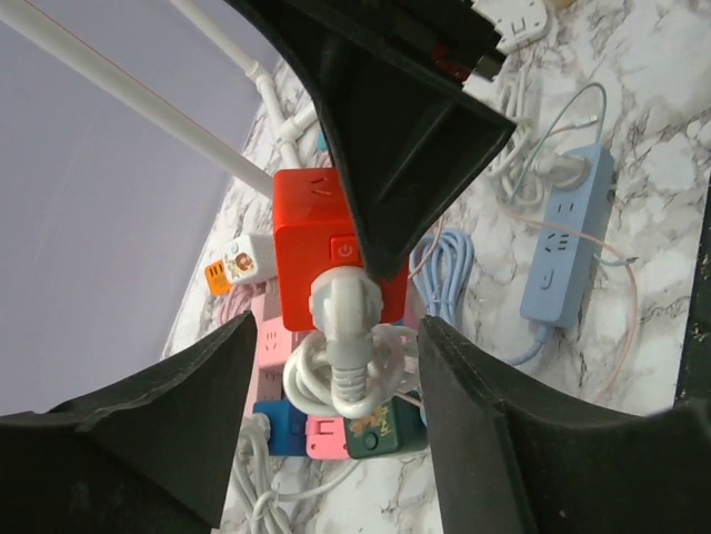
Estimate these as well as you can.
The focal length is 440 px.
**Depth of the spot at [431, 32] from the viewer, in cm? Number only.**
14.3

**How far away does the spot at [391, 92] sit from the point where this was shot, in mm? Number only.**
146

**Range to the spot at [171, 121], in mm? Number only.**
437

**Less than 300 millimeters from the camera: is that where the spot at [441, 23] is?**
yes

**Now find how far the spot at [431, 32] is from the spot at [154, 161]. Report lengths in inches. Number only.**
27.0

